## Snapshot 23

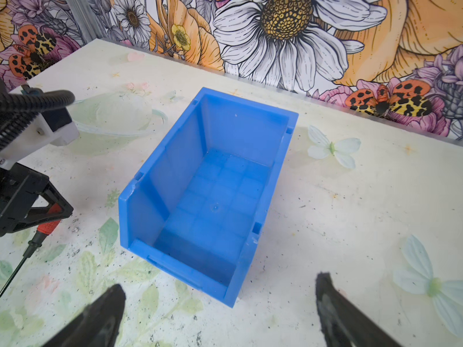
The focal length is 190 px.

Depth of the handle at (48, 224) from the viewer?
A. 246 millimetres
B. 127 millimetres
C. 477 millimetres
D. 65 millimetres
A

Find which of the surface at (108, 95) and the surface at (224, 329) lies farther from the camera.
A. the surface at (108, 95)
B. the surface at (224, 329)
A

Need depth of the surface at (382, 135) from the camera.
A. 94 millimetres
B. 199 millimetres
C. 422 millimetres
C

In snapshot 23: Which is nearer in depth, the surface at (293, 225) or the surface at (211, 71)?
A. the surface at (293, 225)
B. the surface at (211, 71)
A

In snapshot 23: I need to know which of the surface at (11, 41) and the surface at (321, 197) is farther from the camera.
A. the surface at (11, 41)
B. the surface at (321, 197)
A

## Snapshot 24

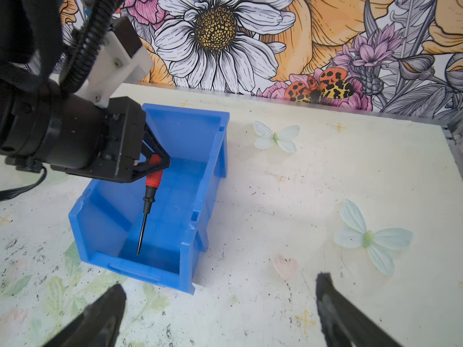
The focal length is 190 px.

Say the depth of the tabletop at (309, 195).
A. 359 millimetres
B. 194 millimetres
A

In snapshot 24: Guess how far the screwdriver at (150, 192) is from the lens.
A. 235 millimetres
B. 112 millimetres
A

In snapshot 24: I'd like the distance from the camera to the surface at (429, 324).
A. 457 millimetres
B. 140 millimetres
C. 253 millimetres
C

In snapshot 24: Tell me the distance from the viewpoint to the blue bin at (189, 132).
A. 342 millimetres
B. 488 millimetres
A

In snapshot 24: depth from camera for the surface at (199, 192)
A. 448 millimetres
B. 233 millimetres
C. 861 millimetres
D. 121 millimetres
B

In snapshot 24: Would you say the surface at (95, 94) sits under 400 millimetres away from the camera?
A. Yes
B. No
A

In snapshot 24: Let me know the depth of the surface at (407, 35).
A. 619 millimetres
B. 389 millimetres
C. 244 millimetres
B

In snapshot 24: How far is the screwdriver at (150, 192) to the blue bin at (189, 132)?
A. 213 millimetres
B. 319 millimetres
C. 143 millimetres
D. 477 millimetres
C

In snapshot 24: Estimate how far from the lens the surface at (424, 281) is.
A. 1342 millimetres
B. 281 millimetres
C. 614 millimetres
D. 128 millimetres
B

